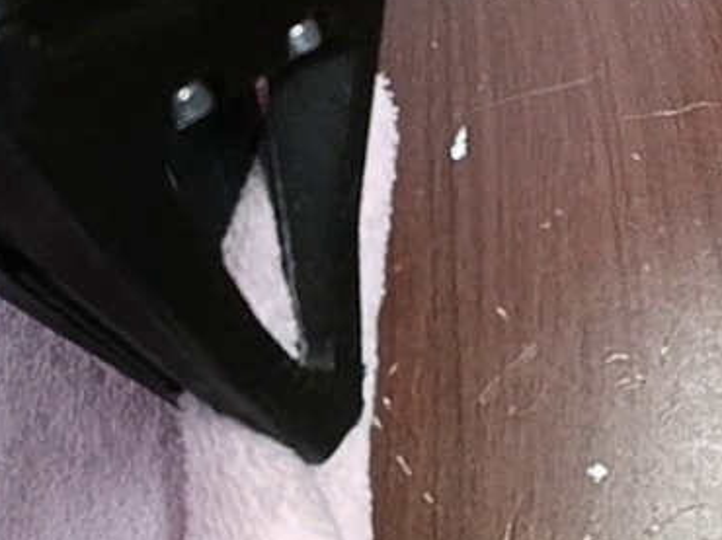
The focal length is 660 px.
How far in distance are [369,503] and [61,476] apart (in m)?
0.055

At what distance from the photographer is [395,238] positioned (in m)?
0.136

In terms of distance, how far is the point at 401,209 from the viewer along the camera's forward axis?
139 millimetres

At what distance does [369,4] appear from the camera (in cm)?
8.7

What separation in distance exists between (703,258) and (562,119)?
4.5 centimetres

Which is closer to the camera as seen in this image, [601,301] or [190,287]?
[190,287]

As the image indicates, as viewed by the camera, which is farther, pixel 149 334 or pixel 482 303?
pixel 482 303

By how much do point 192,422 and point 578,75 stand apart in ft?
0.396

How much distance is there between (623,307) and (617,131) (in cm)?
4.4

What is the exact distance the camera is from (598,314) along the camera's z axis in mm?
124

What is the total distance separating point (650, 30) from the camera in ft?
0.515

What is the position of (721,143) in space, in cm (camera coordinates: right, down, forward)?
(8.6, -3.0, 13.9)

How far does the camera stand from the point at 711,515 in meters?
0.103

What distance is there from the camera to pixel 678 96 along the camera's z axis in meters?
0.146

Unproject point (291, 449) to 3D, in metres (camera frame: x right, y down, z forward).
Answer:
(-0.010, 0.026, 0.092)

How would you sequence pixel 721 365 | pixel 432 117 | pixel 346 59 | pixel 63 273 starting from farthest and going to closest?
pixel 432 117 > pixel 721 365 > pixel 346 59 > pixel 63 273

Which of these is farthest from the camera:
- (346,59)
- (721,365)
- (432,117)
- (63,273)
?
(432,117)

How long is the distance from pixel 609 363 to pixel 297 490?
0.065 metres

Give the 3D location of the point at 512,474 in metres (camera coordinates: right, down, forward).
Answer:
(0.027, 0.036, 0.112)

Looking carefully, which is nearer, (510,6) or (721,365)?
(721,365)

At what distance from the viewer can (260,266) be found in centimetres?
9.7

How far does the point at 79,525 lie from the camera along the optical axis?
10.0cm
